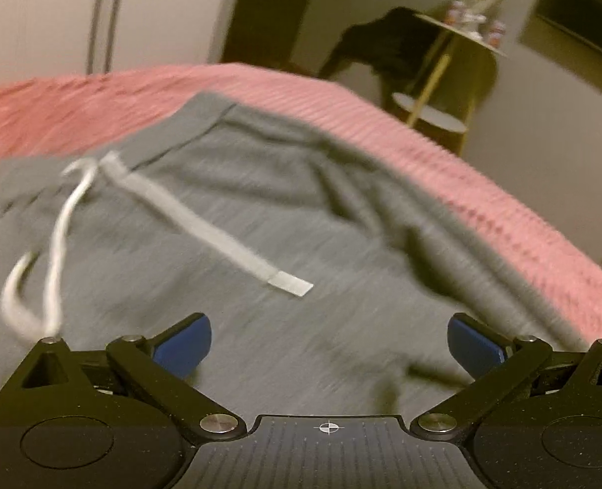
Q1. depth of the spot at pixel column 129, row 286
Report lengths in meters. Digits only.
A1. 0.188

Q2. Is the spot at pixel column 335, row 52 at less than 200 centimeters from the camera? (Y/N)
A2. Y

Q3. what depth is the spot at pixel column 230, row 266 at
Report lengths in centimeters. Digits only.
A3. 21.6

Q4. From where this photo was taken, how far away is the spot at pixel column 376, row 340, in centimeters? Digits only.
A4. 20.9

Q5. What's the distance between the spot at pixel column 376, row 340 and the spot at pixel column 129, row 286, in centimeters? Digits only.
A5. 14.3

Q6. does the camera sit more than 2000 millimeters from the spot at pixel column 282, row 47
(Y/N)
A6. Y

